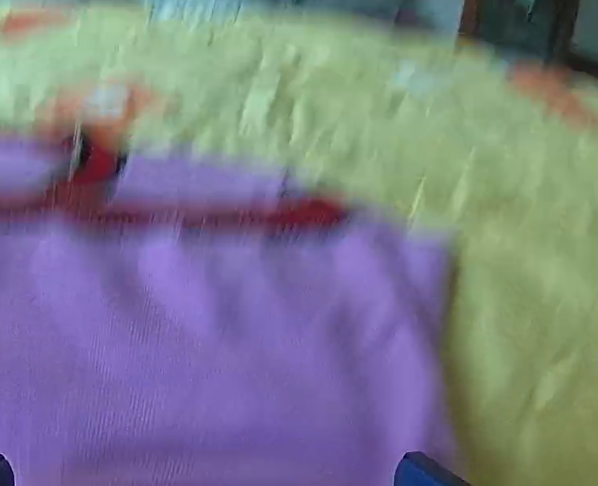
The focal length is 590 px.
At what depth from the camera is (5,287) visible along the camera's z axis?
0.697 feet

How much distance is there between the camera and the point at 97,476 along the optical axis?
0.15m

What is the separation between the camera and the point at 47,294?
0.701 feet

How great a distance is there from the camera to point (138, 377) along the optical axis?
184mm

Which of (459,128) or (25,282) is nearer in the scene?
(25,282)

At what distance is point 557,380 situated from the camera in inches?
8.42

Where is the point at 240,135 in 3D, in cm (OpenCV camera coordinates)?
(-3.5, -6.7, 36.1)

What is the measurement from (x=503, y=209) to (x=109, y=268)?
0.710 feet

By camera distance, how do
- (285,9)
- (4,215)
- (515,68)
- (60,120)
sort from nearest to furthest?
(4,215), (60,120), (515,68), (285,9)

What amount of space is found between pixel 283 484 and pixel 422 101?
37.0 cm

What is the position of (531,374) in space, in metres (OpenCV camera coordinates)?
(0.093, 0.048, 0.215)

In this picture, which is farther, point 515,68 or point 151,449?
point 515,68

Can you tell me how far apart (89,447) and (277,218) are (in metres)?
0.15

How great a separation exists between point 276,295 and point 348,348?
0.130 feet

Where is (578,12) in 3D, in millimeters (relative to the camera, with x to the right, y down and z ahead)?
(1914, -1581, 3447)

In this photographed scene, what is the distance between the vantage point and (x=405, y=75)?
0.51 meters

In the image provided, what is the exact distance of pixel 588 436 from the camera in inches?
7.51

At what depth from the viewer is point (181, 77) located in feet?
1.47

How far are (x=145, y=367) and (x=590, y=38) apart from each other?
410.0cm

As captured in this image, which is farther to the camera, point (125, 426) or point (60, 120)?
point (60, 120)

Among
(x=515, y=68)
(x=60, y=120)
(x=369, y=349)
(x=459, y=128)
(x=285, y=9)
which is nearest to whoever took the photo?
(x=369, y=349)

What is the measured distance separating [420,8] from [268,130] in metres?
2.11

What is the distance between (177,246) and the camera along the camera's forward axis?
0.25 metres
